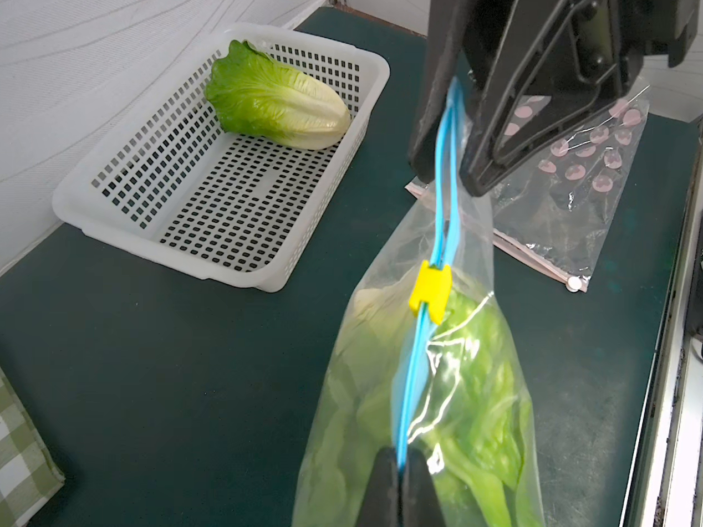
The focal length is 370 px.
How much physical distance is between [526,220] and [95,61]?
0.582m

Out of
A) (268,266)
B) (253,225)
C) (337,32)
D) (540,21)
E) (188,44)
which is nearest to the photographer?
(540,21)

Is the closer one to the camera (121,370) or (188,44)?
(121,370)

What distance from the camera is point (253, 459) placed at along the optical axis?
1.245 feet

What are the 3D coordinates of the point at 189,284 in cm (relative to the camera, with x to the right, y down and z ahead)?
(-19.0, 2.3, 48.0)

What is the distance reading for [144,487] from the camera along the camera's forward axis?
380mm

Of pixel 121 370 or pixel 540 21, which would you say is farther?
pixel 121 370

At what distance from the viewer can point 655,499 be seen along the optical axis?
318 mm

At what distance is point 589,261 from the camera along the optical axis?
1.412 ft

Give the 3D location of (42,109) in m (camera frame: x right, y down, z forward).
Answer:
(-0.359, -0.170, 0.489)

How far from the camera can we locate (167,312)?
1.530ft

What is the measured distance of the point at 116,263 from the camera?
0.505 metres

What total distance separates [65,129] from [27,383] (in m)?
0.287

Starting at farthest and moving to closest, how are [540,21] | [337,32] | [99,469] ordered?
[337,32] > [99,469] > [540,21]

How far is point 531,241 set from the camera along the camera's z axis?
45.1 cm

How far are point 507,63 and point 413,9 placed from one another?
74.8 cm

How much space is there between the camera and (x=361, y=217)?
502 millimetres

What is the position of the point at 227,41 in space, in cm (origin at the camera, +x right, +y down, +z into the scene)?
(-17.2, -29.6, 55.5)

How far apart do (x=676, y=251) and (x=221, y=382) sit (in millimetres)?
573

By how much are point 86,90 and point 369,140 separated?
36.6 cm

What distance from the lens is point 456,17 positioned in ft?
0.468

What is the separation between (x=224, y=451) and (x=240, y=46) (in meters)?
0.452

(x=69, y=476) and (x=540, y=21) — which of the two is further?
(x=69, y=476)
